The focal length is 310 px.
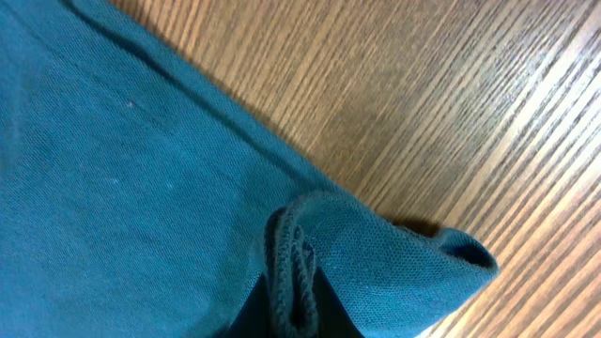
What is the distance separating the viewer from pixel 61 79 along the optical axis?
13.0 centimetres

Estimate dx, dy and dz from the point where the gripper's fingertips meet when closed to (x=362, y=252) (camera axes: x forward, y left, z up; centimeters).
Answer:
(2.5, -2.6, 0.2)

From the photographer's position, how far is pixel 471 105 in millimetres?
115

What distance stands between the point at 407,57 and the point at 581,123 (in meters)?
0.069

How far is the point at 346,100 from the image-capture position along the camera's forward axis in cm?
12.0

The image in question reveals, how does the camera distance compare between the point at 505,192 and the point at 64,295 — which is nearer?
the point at 505,192

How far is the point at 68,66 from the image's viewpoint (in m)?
0.128

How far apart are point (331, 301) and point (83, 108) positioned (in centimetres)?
13.3

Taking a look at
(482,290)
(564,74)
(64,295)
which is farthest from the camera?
(64,295)

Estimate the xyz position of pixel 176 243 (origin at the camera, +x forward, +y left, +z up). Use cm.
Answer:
(14.2, 5.7, -3.5)

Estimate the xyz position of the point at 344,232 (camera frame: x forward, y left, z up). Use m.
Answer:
(0.121, -0.018, -0.026)

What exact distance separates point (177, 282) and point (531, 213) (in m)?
0.159

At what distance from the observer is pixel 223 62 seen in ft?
0.399

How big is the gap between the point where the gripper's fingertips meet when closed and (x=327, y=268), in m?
0.031

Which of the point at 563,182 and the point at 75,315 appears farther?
the point at 75,315

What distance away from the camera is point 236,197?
0.439ft

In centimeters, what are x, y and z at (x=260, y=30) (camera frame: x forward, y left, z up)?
(11.7, 1.4, 5.3)

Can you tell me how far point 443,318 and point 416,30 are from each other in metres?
0.124

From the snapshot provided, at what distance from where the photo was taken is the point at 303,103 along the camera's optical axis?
12.2 centimetres

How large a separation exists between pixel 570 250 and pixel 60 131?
0.736 ft

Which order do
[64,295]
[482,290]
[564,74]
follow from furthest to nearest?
[64,295] > [482,290] > [564,74]

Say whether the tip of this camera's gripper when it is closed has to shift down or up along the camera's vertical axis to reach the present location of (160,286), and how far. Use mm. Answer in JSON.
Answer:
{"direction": "down", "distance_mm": 24}

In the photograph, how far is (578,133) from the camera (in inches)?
4.44

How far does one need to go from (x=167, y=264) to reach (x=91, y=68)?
93 millimetres

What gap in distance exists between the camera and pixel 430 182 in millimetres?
123

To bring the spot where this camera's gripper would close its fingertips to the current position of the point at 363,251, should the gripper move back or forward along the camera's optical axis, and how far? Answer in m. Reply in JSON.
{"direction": "forward", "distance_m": 0.025}
